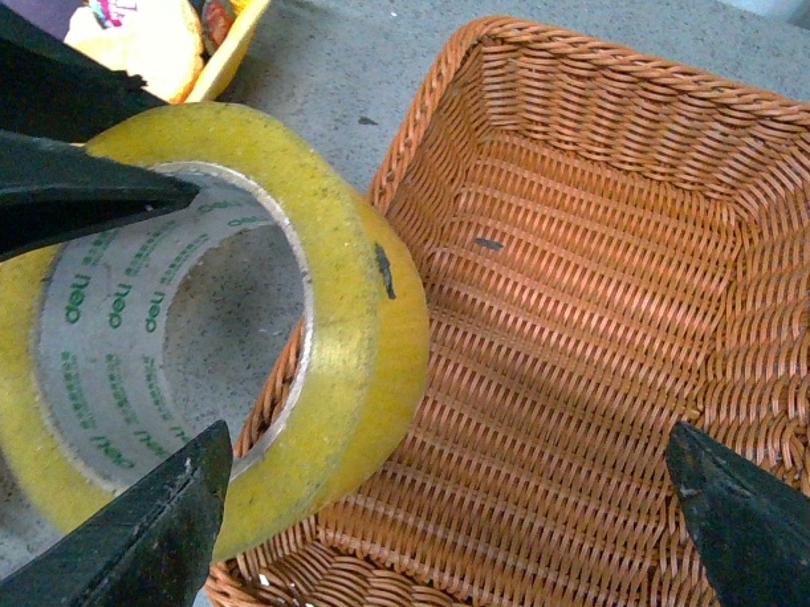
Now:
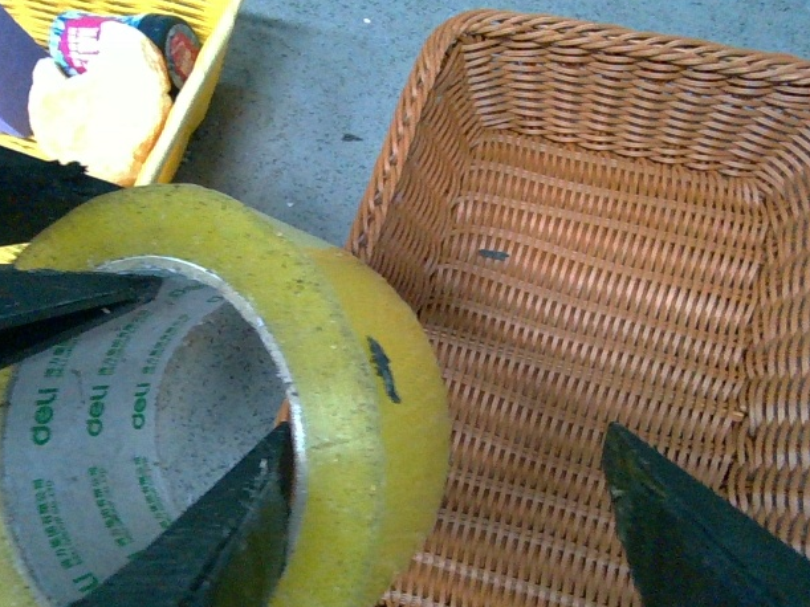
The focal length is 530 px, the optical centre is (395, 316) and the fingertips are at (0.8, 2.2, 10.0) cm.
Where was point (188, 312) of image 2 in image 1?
[209, 232]
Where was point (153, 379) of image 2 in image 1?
[168, 290]
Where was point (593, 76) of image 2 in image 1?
[598, 90]
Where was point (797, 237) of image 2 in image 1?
[764, 259]
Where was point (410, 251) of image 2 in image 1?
[413, 230]
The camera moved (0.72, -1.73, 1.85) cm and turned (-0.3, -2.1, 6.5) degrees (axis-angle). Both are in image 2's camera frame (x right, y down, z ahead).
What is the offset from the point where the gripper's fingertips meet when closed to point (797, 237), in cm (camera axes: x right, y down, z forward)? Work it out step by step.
Match in image 1: (764, 259)
Lens distortion: small
Corrected for the turn = (764, 259) rotated by (0.3, 2.1, -6.5) degrees = (785, 211)
Shift in y = 211 - 237 = -26 px
Pixels from centre = 211 - 316 = -105 px
Depth = (focal length · move down - pixels from centre · move ahead) / shift = (530 · (-1.73) - (-105) · 1.85) / (-26) = (-916.9 - (-194.25)) / (-26) = -722.65 / (-26) = 27.8 cm
Right of the camera ≈ 21.4 cm
Down from the camera ≈ -4.2 cm
From the fingertips = (right, down, depth) - fingertips = (21.4, -4.2, 27.8) - (0.8, 2.2, 10.0) = (20.6, -6.4, 17.8) cm
Is that point where the fingertips would close? no
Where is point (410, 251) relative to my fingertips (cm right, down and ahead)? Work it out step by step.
Match in image 1: (413, 230)
Lens distortion: small
Corrected for the turn = (413, 230) rotated by (0.3, 2.1, -6.5) degrees = (422, 224)
Shift in y = 224 - 251 = -27 px
Pixels from centre = 224 - 316 = -92 px
Depth = (focal length · move down - pixels from centre · move ahead) / shift = (530 · (-1.73) - (-92) · 1.85) / (-27) = (-916.9 - (-170.2)) / (-27) = -746.7 / (-27) = 27.7 cm
Right of the camera = (x - centre x) · depth / focal length = (410 - 395) · 27.7 / 530 = 0.8 cm
Down from the camera = (y - centre y) · depth / focal length = (251 - 316) · 27.7 / 530 = -3.4 cm
From the fingertips = (right, down, depth) - fingertips = (0.8, -3.4, 27.7) - (0.8, 2.2, 10.0) = (0.0, -5.6, 17.7) cm
Is that point where the fingertips would close? no
